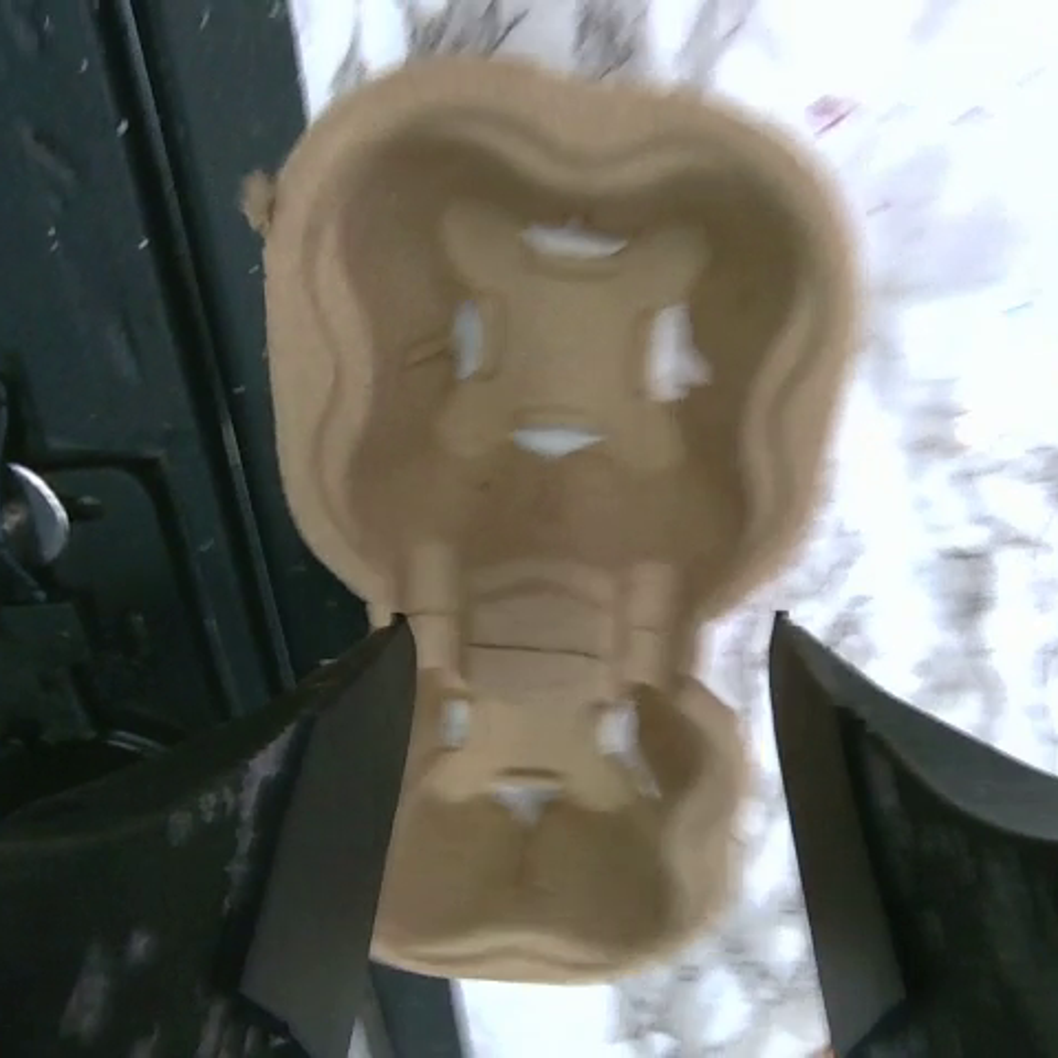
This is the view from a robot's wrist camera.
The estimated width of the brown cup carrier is 4 in.
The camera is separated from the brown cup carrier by 8 in.
